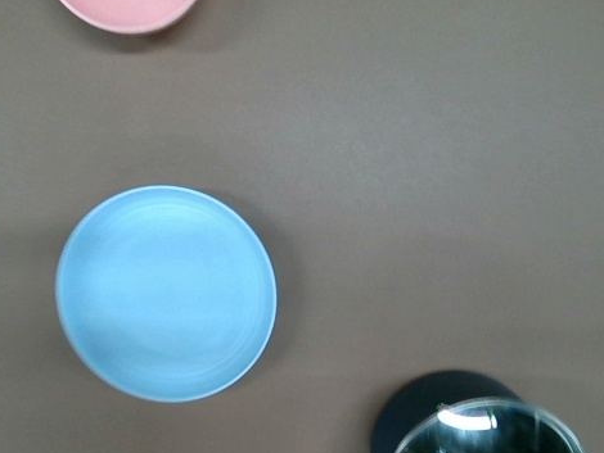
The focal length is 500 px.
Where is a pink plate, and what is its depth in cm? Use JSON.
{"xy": [121, 10], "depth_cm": 40.7}
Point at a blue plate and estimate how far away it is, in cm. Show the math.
Location: (167, 289)
Edges: (57, 293), (275, 293)
Size in the image = 275 - 57 = 218 px
Real size ≈ 19.7 cm
Depth = focal length × real size / size in the image = 500 × 19.7 / 218 = 45.2 cm
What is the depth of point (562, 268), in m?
0.448
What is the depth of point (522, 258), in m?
0.448
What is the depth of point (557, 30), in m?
0.407
